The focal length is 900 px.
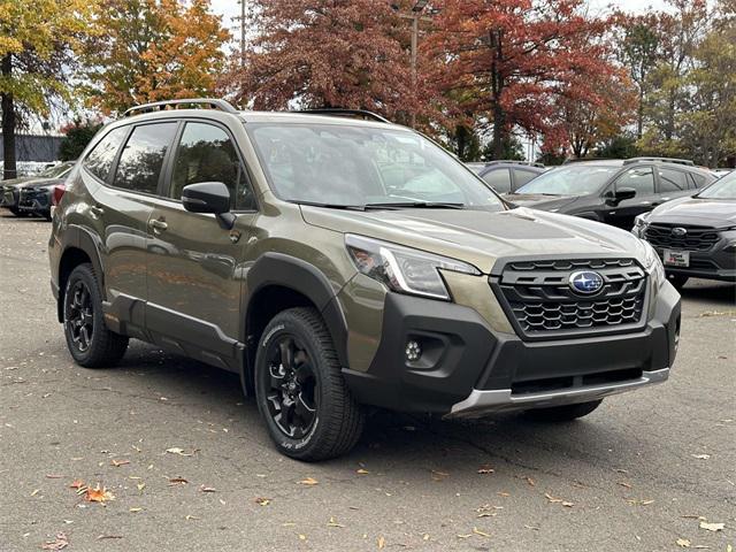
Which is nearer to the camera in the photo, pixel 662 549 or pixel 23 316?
pixel 662 549

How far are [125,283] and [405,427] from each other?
2.11 meters

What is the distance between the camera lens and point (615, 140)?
170ft

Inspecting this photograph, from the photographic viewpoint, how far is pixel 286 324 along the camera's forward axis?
4.46 metres

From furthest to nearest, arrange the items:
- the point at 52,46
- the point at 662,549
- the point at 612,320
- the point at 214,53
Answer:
the point at 214,53 → the point at 52,46 → the point at 612,320 → the point at 662,549

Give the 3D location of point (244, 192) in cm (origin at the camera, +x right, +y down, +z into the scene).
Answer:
(-69, -46, 498)

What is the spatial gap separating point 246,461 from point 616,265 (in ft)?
6.80

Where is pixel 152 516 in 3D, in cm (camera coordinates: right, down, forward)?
(-91, 102, 379)

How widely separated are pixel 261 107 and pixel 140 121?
23.1m

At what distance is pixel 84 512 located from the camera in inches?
150

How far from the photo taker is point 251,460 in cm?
452

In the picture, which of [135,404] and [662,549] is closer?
[662,549]

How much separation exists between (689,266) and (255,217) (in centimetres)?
691

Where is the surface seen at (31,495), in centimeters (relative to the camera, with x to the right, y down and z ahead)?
(-151, 98, 402)

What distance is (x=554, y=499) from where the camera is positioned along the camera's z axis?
13.5 feet

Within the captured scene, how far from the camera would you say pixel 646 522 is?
152 inches

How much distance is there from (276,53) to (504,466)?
2583 centimetres

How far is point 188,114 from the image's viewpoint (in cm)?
573

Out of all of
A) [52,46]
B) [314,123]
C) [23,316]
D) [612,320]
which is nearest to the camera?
[612,320]

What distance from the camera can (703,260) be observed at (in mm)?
10125

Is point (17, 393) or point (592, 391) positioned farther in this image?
point (17, 393)

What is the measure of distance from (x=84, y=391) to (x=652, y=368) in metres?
3.55

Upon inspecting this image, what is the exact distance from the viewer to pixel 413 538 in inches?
143
